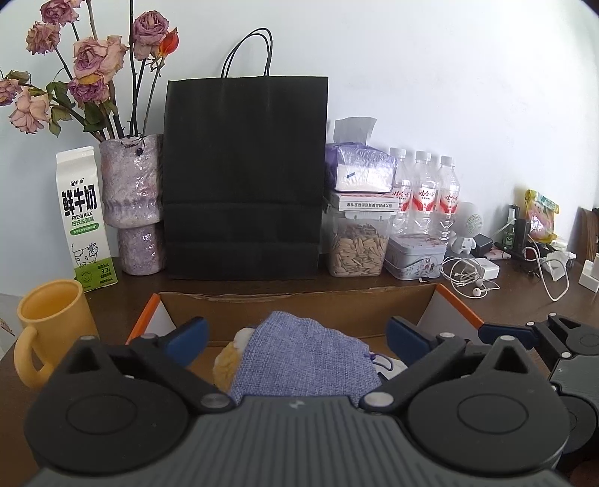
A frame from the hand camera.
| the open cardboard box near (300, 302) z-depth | 11 inches |
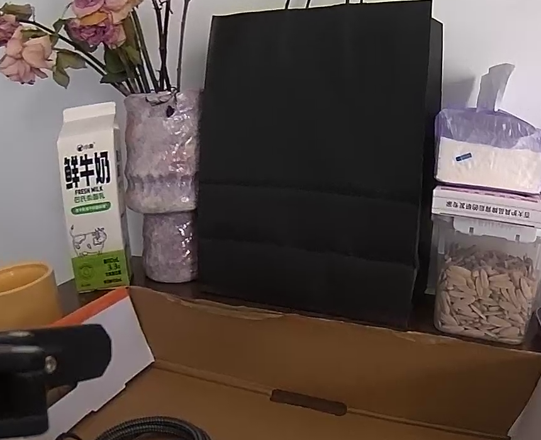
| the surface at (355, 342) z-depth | 12 inches |
